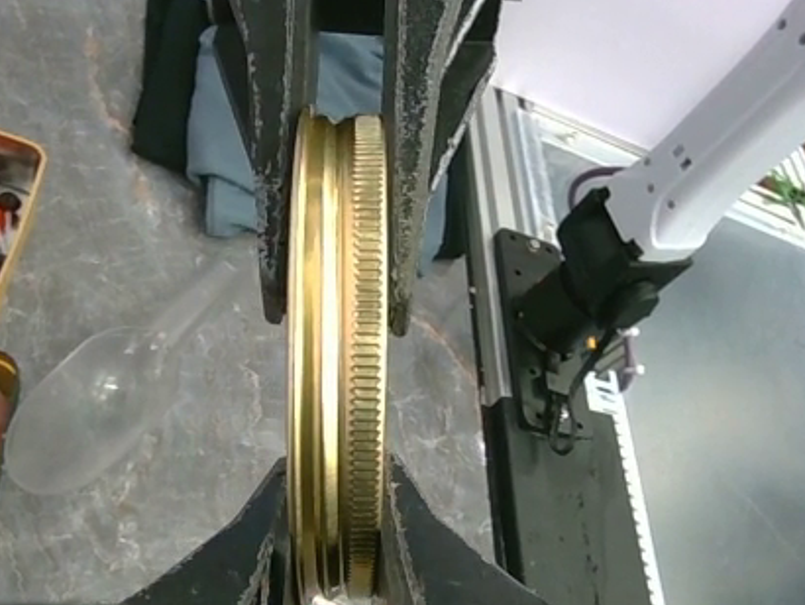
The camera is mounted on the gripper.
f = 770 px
Input: how far to the lid at (x=338, y=332) from the fingertips
Output: ~2.0 inches
